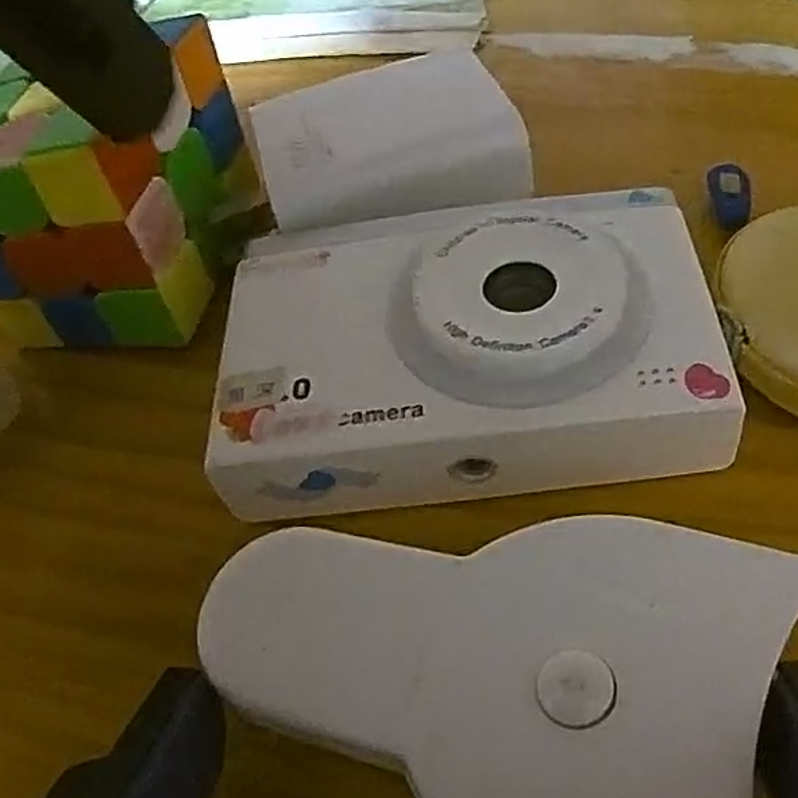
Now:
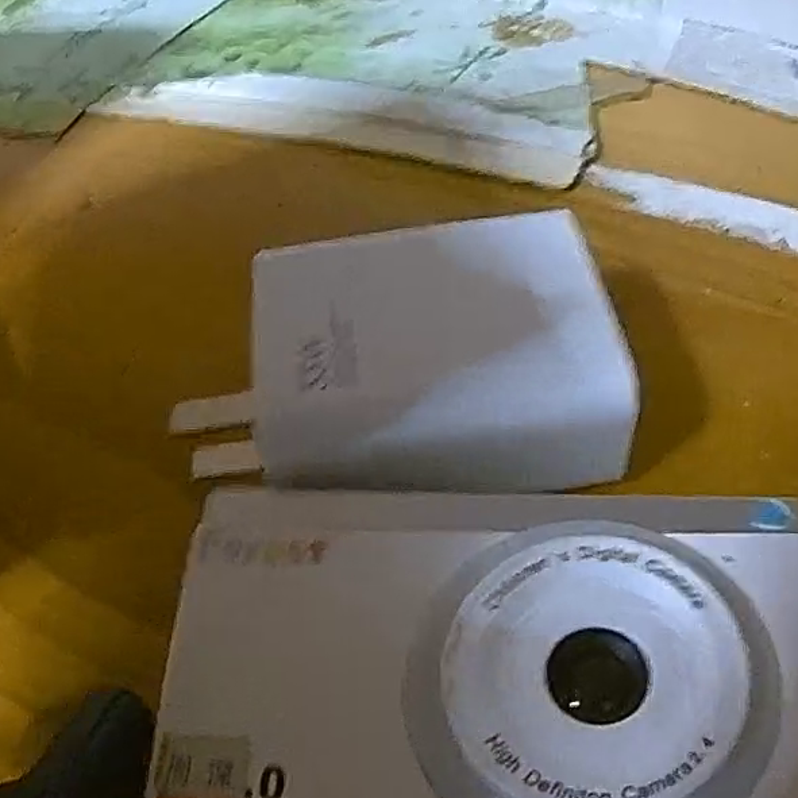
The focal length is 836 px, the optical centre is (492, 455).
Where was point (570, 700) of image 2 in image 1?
[501, 301]
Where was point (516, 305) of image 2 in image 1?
[437, 100]
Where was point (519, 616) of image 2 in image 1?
[461, 258]
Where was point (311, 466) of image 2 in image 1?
[308, 216]
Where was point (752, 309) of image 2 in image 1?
[622, 102]
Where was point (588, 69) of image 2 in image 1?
out of view
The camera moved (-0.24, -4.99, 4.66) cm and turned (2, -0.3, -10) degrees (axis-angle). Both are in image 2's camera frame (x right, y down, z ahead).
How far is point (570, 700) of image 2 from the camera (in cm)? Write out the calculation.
Match in image 1: (501, 301)
Lens distortion: too large to triangulate
Depth by eye ≈ 9.5 cm
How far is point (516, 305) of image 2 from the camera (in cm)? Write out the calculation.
Match in image 1: (437, 100)
Lens distortion: too large to triangulate
Depth by eye ≈ 12.6 cm
